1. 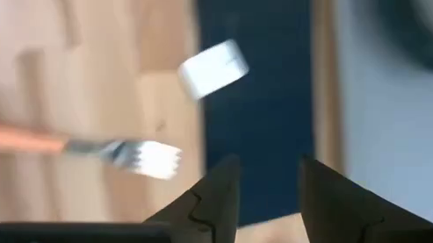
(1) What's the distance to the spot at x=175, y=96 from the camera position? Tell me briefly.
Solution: I'd estimate 26.4 cm.
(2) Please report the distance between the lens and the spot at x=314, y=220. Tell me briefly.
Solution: About 8.4 cm from the camera.
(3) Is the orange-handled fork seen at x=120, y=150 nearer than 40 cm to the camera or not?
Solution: Yes.
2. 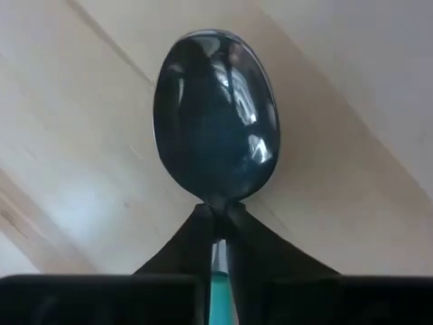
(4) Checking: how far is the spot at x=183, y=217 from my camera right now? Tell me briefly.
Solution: I'd estimate 12.2 cm.
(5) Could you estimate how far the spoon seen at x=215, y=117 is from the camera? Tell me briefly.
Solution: Somewhere near 9.4 cm.
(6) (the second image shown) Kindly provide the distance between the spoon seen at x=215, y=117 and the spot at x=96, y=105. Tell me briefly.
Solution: Somewhere around 5.4 cm.
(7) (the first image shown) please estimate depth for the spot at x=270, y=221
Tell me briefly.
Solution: 29.4 cm.
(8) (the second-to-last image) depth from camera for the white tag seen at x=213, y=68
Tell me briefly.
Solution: 25.5 cm, roughly.
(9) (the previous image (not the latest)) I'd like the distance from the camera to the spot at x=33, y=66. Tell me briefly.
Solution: 23.9 cm from the camera.
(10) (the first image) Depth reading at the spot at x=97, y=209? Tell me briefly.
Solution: It's roughly 25.9 cm from the lens.
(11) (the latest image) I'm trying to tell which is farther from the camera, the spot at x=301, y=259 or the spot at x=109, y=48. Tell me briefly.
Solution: The spot at x=109, y=48.
